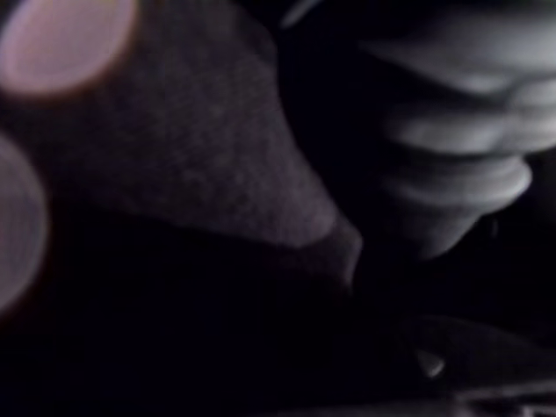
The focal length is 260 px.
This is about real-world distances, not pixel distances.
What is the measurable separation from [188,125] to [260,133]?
0.019 metres

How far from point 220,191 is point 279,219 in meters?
0.016

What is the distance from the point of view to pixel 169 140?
0.068 m

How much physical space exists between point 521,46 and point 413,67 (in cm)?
1.5

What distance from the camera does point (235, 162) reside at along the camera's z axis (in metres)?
0.068

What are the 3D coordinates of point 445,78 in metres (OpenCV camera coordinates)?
(0.028, -0.022, 0.045)

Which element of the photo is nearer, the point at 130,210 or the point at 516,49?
the point at 516,49

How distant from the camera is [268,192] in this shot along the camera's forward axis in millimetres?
67

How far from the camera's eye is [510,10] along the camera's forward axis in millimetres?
37

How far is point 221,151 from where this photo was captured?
6.9cm

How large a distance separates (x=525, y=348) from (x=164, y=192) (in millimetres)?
82

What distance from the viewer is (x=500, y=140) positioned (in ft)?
0.162

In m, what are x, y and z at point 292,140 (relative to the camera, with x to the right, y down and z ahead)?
(0.004, -0.018, 0.071)

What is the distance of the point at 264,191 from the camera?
6.6 centimetres

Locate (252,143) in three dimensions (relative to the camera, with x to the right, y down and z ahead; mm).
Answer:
(-7, -17, 69)

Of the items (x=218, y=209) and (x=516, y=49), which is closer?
(x=516, y=49)

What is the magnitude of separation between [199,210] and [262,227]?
1.5 cm

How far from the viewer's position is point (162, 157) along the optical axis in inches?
2.64

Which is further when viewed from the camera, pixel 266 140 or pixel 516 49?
pixel 266 140

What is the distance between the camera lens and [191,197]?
65mm
